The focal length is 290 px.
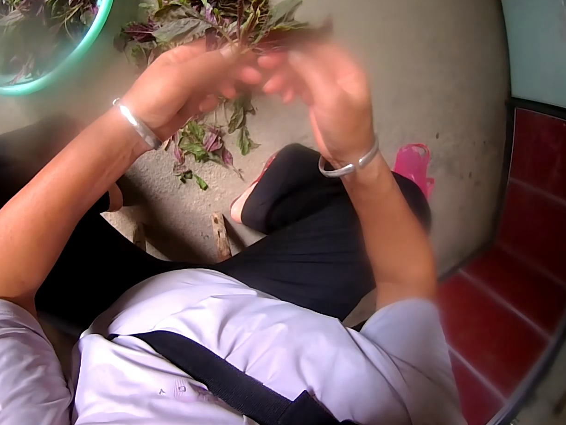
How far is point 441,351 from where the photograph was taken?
21.9 cm

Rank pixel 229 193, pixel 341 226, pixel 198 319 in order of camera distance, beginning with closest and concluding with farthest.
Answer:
pixel 198 319, pixel 341 226, pixel 229 193

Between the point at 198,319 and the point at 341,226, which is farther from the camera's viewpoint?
the point at 341,226

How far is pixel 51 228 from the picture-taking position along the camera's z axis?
0.171 metres

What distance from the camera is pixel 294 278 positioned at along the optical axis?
1.328 feet

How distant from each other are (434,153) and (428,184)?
12.0cm

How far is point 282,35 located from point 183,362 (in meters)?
0.260

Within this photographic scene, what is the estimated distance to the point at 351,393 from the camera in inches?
6.88

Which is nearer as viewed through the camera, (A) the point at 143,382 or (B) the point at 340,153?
(A) the point at 143,382

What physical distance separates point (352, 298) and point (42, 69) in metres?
0.727

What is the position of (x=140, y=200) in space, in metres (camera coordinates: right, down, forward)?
(-0.331, -0.027, 0.604)

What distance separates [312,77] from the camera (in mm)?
203

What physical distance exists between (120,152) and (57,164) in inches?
2.20

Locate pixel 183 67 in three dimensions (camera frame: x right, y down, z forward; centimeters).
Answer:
(-7.8, -11.6, 19.7)

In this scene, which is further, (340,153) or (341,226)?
(341,226)

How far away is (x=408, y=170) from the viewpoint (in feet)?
2.606

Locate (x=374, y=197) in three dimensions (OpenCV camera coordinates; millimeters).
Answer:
(86, -14, 258)

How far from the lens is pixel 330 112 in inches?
8.06

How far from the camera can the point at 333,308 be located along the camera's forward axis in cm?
41.9

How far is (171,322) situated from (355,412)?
0.550ft

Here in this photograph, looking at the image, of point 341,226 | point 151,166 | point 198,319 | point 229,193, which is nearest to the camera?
point 198,319

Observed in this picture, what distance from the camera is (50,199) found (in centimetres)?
16.3

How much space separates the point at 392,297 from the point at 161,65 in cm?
35.7
